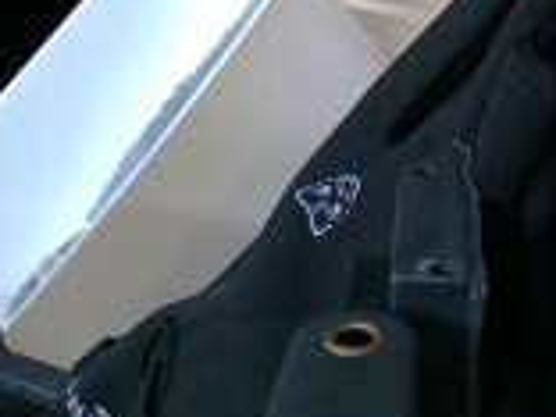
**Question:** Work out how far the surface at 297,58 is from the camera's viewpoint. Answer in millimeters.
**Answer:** 359 millimeters

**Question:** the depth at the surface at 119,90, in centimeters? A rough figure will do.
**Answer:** 52 centimeters

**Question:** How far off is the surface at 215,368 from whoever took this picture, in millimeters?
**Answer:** 123 millimeters

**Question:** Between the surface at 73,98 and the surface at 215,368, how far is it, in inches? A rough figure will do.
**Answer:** 16 inches

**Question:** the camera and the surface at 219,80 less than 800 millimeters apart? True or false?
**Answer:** True

